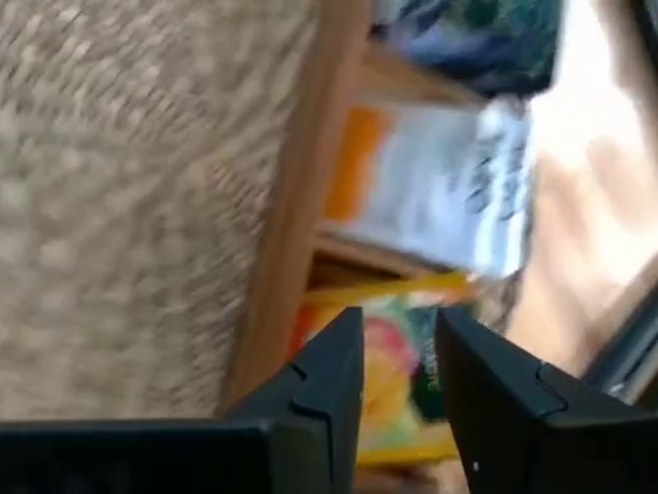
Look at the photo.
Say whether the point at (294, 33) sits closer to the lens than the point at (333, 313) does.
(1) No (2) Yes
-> 1
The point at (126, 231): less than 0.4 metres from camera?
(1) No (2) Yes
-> 2
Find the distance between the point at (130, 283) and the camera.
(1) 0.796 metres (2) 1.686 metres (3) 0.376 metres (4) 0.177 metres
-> 4
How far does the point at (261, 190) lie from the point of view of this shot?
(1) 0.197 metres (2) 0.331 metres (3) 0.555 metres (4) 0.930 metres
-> 1
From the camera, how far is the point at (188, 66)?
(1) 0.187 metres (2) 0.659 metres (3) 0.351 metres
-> 1
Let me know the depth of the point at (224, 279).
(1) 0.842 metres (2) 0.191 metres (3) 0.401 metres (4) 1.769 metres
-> 2
